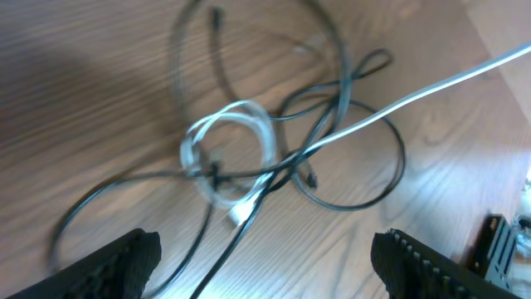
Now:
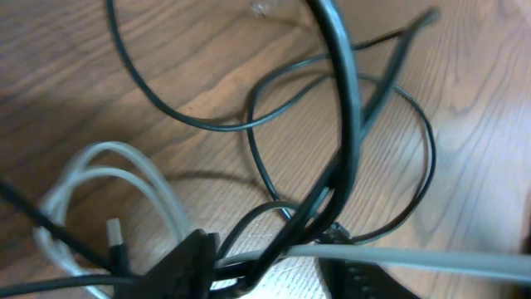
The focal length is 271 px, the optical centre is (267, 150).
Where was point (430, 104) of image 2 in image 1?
[407, 131]
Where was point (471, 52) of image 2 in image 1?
[449, 101]
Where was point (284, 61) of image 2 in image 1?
[307, 85]
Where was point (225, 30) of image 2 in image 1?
[274, 60]
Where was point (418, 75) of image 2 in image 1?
[402, 110]
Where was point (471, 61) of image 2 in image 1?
[448, 107]
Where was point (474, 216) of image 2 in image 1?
[428, 219]
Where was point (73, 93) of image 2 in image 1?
[190, 83]
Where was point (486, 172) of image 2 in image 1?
[445, 191]
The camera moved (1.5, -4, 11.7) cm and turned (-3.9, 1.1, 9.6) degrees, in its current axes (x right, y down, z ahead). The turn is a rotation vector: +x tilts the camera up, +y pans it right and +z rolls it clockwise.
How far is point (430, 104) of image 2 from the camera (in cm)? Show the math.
In image 1: (407, 131)
Lens distortion: small
With the camera's turn undone = (407, 131) rotated by (3.9, -1.1, -9.6) degrees = (395, 90)
Disparity in x = 395 - 430 = -35 px
Pixels from centre = 395 - 267 = 128 px
Depth = (focal length × move right - pixels from centre × move ahead) / disparity = (271 × 1.5 - 128 × 11.7) / (-35) = (406.5 - 1497.6) / (-35) = -1091.1 / (-35) = 31.2 cm
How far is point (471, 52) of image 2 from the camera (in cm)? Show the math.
In image 1: (449, 101)
Lens distortion: small
With the camera's turn undone = (449, 101) rotated by (3.9, -1.1, -9.6) degrees = (433, 53)
Disparity in x = 433 - 471 = -38 px
Pixels from centre = 433 - 267 = 166 px
Depth = (focal length × move right - pixels from centre × move ahead) / disparity = (271 × 1.5 - 166 × 11.7) / (-38) = (406.5 - 1942.2) / (-38) = -1535.7 / (-38) = 40.4 cm
